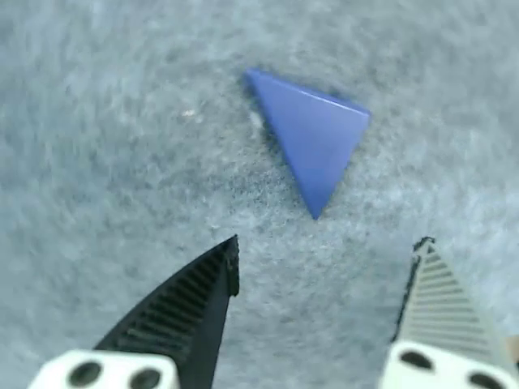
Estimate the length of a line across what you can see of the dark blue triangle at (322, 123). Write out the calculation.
Physical size ≈ 3.1 cm
Edge pixels: (280, 145), (359, 106)
Apparent size = √((359 − 280)² + (145 − 106)²) = 88 px
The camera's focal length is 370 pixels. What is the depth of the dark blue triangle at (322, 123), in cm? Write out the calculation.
Depth = focal length × physical size ÷ apparent size = 370 × 3.1 ÷ 88 = 13.0 cm
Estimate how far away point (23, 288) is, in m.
0.18
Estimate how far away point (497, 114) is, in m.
0.13
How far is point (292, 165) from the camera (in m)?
0.14
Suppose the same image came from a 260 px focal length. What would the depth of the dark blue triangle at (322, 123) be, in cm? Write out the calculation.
Depth = focal length × physical size ÷ apparent size = 260 × 3.1 ÷ 88 = 9.2 cm
